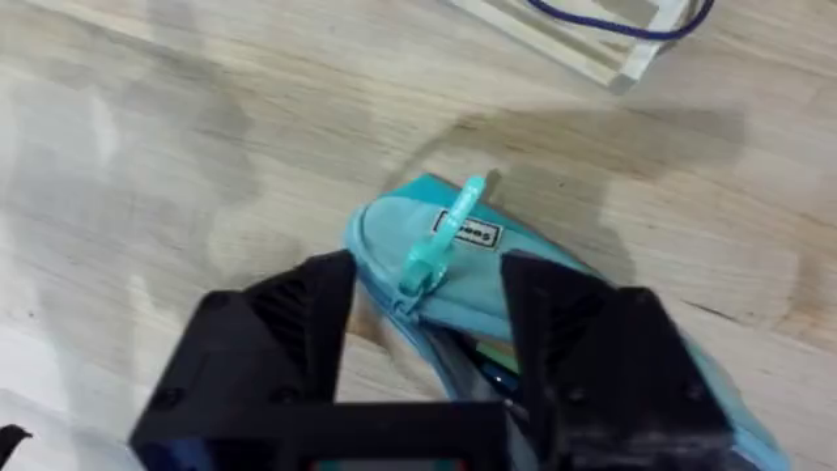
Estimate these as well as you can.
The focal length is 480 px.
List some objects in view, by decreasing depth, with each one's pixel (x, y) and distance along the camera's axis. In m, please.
1. dark blue cord: [594, 22]; 0.217 m
2. light blue pencil case: [427, 251]; 0.201 m

